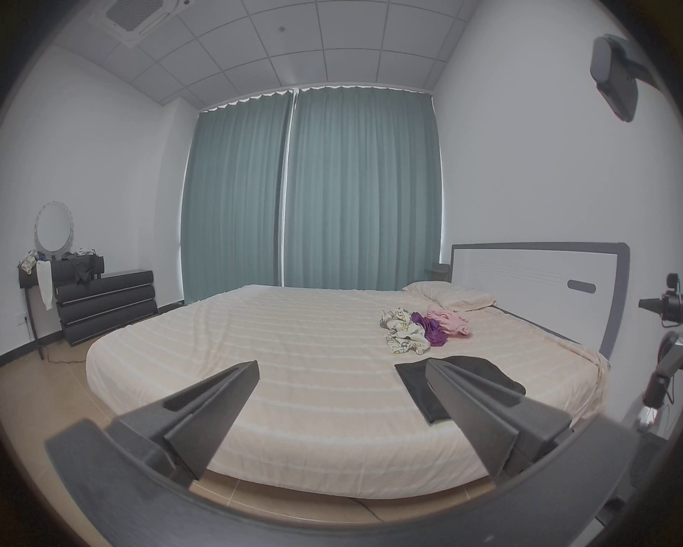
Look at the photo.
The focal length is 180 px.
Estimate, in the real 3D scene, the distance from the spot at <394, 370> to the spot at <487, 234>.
126.9 centimetres

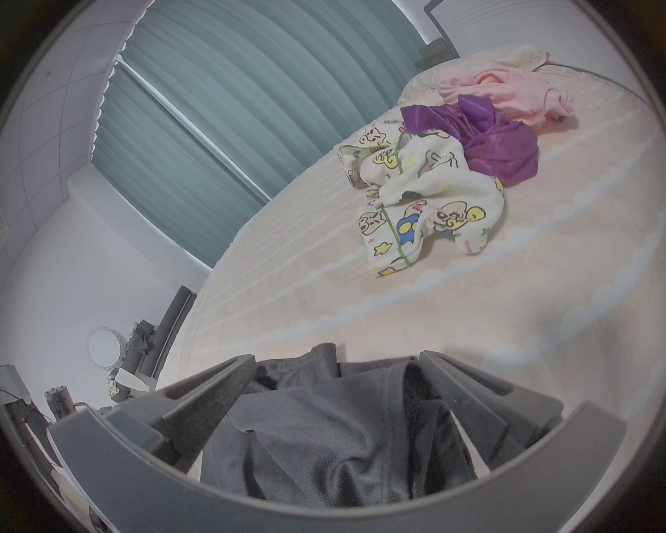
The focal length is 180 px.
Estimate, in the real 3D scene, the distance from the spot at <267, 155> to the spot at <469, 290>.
163.1 centimetres

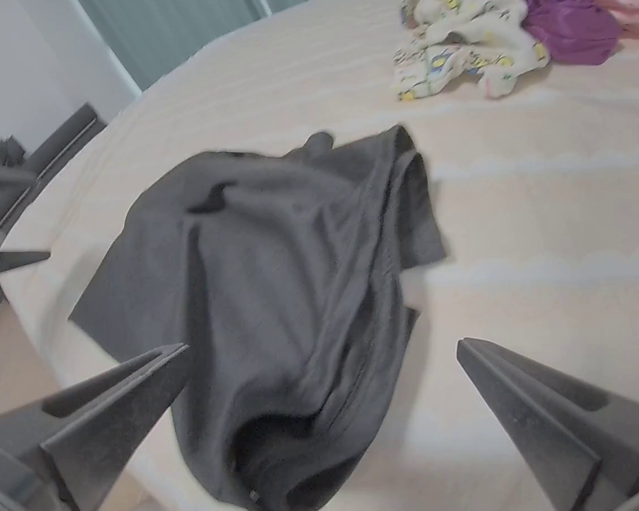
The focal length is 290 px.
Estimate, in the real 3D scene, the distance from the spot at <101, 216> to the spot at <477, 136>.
50.3 centimetres

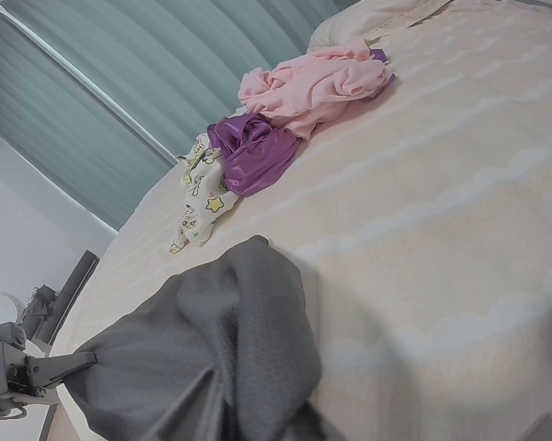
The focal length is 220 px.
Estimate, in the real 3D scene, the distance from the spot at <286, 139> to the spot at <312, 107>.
5.3 centimetres

